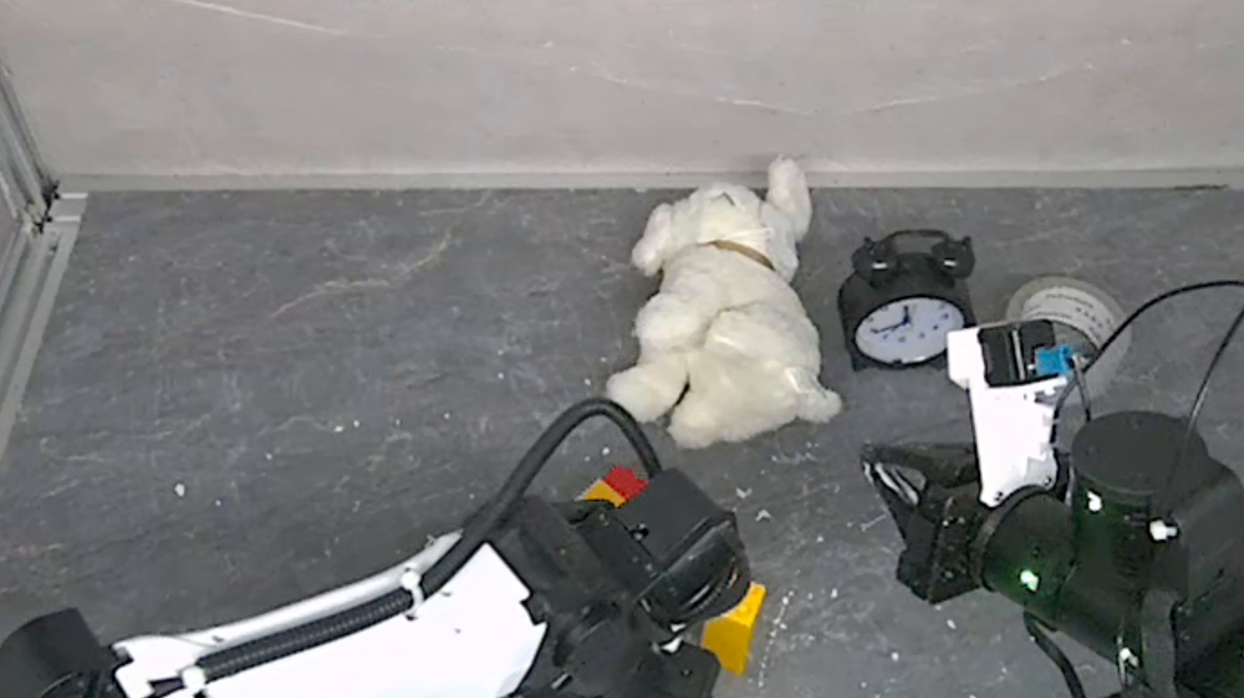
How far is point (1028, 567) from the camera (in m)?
0.65
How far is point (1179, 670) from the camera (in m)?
0.57
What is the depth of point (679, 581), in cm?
67.3
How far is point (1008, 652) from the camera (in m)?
0.94
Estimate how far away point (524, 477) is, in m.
0.63
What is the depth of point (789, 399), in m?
1.00
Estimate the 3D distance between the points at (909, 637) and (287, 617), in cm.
56.5
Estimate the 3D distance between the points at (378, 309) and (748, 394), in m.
0.34
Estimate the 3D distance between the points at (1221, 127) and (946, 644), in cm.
60.2
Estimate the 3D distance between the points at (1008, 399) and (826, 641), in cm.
33.6
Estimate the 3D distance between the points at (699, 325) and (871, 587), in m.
0.23
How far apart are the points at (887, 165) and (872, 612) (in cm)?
47.1
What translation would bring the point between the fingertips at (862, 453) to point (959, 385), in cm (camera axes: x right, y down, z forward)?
3.5, -4.5, -7.9
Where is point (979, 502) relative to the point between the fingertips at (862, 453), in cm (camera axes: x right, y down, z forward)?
4.1, 1.4, -9.5
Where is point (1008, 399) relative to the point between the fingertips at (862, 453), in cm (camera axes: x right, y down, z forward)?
5.4, -3.9, -9.9
